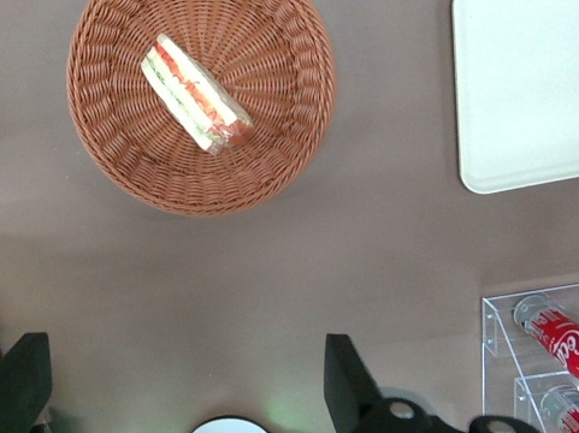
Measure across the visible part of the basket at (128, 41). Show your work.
True size ≈ 28.9 cm
Edges: (66, 78), (335, 78)
Size in the image = 335 - 66 = 269 px
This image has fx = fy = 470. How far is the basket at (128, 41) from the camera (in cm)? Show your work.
Distance from the camera = focal length × true size / size in the image = 470 × 28.9 / 269 = 50.5 cm
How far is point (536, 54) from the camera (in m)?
0.545
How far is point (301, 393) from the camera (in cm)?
70.1
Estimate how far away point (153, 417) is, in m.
0.717
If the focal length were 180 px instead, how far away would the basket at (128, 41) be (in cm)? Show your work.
Distance from the camera = focal length × true size / size in the image = 180 × 28.9 / 269 = 19.3 cm
